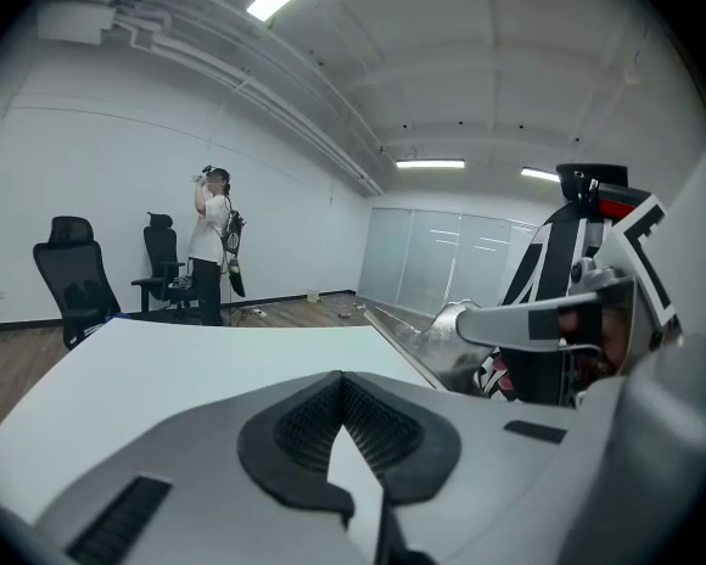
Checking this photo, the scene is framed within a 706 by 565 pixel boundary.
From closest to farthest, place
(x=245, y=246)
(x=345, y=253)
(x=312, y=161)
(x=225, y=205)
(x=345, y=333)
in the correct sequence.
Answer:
1. (x=345, y=333)
2. (x=225, y=205)
3. (x=245, y=246)
4. (x=312, y=161)
5. (x=345, y=253)

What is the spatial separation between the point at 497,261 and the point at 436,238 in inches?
53.64

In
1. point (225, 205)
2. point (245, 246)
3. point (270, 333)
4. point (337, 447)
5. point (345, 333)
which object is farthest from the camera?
point (245, 246)

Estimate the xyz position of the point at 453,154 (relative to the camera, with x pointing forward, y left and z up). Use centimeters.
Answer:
(318.2, -215.5, 271.4)

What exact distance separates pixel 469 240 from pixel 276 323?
12.805ft

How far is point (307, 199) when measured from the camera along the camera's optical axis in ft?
9.77

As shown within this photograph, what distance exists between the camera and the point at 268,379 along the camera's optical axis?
0.28 metres

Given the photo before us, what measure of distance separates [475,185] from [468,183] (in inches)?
6.58

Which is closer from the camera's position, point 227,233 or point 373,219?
point 227,233

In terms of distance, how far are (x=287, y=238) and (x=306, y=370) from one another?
282.7 cm

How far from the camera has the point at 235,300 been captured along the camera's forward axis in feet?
7.47

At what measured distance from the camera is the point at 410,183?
402.1 cm

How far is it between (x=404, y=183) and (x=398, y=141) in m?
1.18

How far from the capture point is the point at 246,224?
2.17 meters

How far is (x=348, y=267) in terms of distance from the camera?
4.57m

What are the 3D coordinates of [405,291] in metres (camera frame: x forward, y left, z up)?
(4.187, -1.233, -0.210)

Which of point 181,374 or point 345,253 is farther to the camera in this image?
point 345,253

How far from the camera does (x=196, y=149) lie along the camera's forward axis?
1.35m

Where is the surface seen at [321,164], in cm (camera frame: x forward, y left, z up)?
(307.2, 55.9, 221.6)

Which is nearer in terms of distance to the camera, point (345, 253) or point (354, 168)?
point (354, 168)

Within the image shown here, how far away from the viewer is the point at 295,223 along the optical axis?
2878 millimetres

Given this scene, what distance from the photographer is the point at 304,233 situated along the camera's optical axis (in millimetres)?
3116

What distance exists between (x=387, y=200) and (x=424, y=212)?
975 mm
